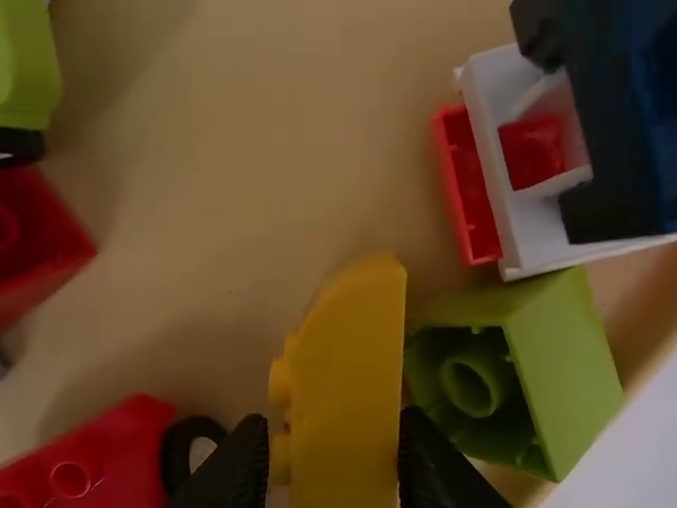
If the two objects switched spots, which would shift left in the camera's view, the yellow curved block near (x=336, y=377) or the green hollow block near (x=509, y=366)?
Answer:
the green hollow block
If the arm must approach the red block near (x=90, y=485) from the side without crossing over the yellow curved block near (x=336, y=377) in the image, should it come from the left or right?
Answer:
left
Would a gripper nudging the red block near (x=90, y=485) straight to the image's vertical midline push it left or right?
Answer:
right
